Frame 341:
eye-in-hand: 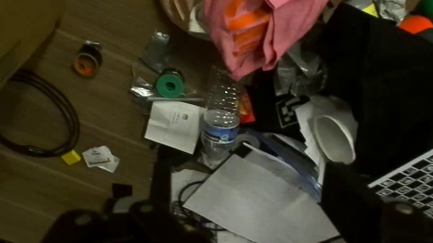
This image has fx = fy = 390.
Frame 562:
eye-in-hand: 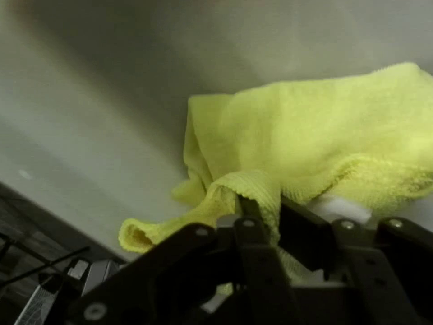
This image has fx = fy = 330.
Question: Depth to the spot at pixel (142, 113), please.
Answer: 23.3 cm from the camera.

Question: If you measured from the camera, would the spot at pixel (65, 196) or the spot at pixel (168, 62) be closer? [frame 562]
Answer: Looks like the spot at pixel (65, 196).

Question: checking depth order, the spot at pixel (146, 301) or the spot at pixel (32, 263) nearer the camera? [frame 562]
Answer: The spot at pixel (146, 301) sits closer.

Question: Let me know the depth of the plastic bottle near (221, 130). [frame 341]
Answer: Estimated at 70.5 cm.

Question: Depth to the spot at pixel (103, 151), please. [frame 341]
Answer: It's 82.2 cm away.

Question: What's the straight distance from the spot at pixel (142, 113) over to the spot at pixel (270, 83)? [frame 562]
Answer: ~9.2 cm

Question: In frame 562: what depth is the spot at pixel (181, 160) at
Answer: That's 25.3 cm.

